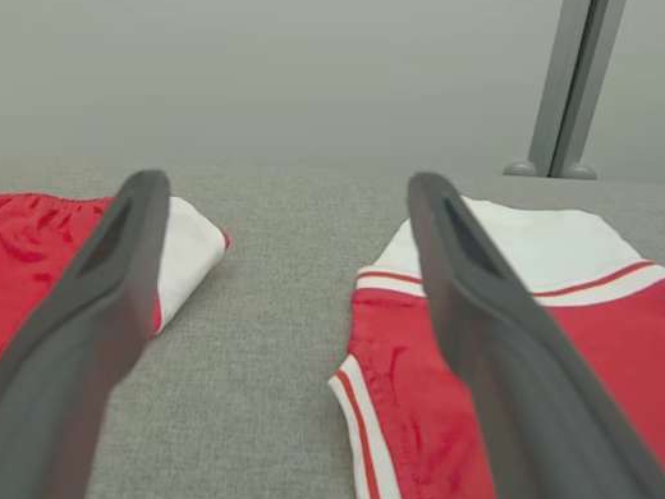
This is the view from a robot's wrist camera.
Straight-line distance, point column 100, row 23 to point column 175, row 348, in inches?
20.2
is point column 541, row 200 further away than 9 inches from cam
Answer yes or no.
Yes
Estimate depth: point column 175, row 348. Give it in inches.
11.2
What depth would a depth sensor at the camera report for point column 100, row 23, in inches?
26.0
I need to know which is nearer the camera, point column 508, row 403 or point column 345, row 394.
point column 508, row 403
